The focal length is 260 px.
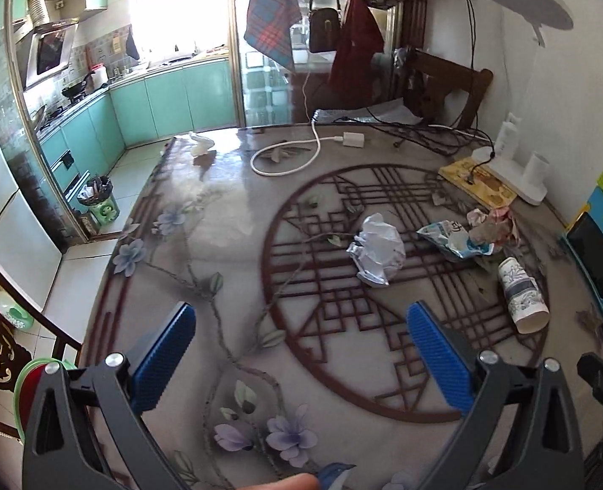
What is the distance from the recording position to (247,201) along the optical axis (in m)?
0.388

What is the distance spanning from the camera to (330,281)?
29.3 cm

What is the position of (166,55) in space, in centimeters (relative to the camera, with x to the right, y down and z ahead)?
(-142.4, -194.1, 190.0)

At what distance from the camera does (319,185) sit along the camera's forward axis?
415mm

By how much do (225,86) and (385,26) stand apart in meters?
1.751

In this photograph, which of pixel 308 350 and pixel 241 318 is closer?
pixel 308 350

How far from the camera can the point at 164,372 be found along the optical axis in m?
0.076

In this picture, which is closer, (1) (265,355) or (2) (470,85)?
(1) (265,355)

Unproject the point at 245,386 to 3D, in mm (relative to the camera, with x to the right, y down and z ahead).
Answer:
(-52, 133, 213)

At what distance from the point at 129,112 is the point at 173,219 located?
8.393 ft

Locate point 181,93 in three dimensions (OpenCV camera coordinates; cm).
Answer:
(-115.7, -142.9, 198.0)

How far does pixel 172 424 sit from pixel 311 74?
1140 millimetres

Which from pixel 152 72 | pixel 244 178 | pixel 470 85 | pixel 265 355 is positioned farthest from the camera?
pixel 152 72

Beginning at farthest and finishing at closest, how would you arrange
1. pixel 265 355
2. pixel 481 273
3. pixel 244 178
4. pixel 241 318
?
pixel 244 178, pixel 481 273, pixel 241 318, pixel 265 355

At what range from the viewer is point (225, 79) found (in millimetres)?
1984

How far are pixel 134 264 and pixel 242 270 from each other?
6.33 inches

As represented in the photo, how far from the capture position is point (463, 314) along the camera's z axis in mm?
254

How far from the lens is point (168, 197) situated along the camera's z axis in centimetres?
40.2

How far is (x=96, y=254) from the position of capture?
128.3 cm

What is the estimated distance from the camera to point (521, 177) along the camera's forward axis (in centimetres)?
42.6

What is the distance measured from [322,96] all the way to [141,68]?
2.452 meters

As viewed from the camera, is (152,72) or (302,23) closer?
(302,23)

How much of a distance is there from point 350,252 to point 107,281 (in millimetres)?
325
